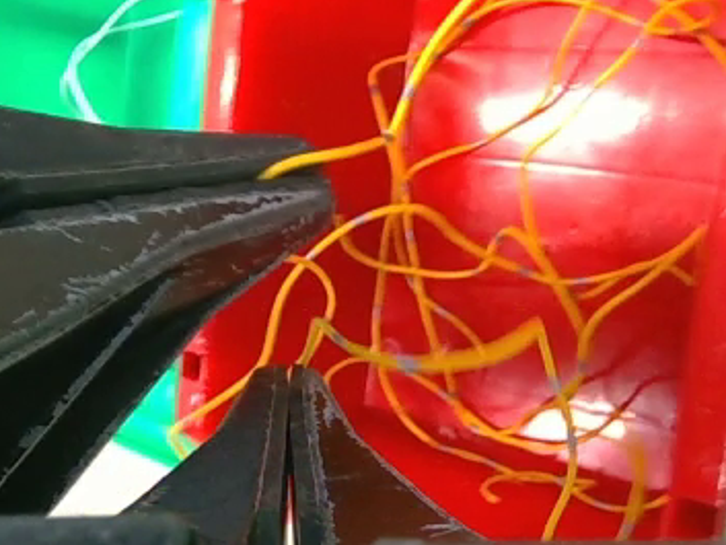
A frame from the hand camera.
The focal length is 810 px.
Query: At what distance from the camera does point (x=202, y=293) appear (cm)?
Result: 12.7 cm
Query: Which is the closer of the two, point (x=385, y=153) or point (x=167, y=498)?
Result: point (x=167, y=498)
Query: What's the depth of point (x=570, y=305) in this frame (cm)?
Result: 22.2 cm
